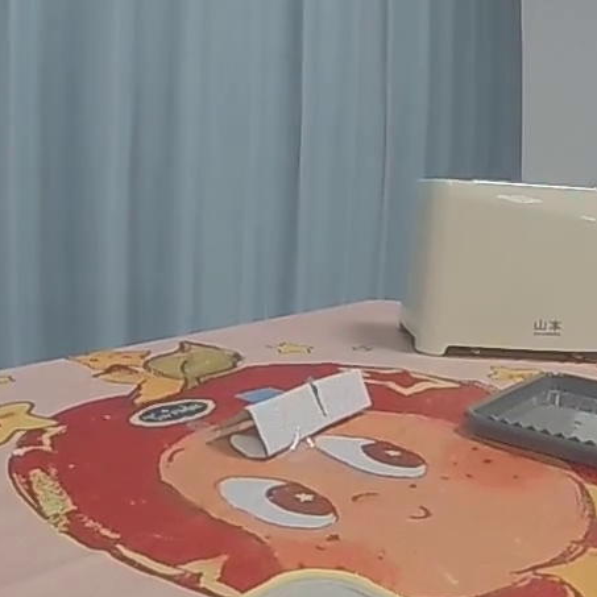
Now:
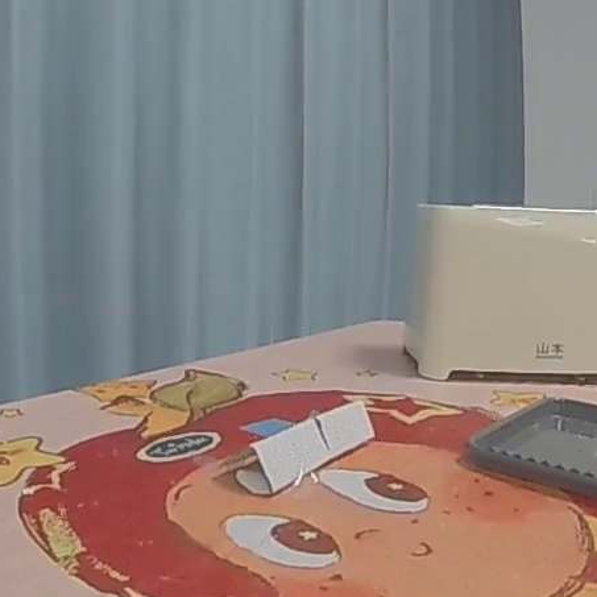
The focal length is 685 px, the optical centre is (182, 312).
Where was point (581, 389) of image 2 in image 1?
[579, 366]
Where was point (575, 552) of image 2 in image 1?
[576, 518]
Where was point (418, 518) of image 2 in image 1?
[416, 483]
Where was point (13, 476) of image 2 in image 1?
[4, 438]
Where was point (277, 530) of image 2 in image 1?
[272, 492]
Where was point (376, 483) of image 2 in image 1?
[373, 449]
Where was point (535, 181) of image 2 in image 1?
[533, 167]
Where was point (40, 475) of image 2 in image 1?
[31, 437]
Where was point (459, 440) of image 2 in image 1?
[457, 410]
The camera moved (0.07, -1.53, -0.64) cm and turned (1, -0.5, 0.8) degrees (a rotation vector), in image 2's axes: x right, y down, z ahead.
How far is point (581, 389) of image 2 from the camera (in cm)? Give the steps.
In image 1: (579, 366)
Lens distortion: too large to triangulate
Depth by eye ≈ 56.1 cm
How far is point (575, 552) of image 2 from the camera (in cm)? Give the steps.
In image 1: (576, 518)
Lens distortion: too large to triangulate
Depth by eye ≈ 28.5 cm
